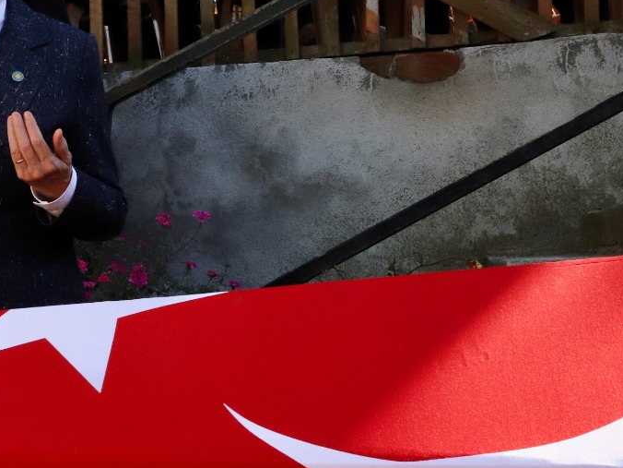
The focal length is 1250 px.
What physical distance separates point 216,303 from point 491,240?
10.8ft

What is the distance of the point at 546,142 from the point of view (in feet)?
12.4

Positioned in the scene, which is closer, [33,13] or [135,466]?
[135,466]

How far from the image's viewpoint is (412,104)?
4801mm

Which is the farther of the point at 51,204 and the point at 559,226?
the point at 559,226

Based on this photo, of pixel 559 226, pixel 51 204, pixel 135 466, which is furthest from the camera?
pixel 559 226

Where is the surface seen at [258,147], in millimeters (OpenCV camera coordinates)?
(-206, -336, 4843)

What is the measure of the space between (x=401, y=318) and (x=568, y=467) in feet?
0.95

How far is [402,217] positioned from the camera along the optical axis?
12.3 feet

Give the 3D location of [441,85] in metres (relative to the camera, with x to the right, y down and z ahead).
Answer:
(0.49, -0.56, 4.79)

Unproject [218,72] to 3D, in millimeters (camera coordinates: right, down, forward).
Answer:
(-364, -634, 4893)

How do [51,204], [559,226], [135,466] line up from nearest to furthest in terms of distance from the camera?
[135,466]
[51,204]
[559,226]

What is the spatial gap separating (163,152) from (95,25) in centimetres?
72

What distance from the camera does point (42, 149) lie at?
1.96 meters

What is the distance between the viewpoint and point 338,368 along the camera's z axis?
53.5 inches

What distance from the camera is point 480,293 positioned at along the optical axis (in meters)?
1.42

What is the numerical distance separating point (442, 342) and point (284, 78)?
11.8 feet

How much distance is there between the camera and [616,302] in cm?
137

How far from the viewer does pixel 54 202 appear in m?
2.07

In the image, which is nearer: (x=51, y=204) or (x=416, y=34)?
(x=51, y=204)

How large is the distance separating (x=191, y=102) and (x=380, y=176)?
2.63 feet

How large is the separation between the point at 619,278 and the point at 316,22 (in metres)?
3.86

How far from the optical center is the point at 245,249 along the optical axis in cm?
483
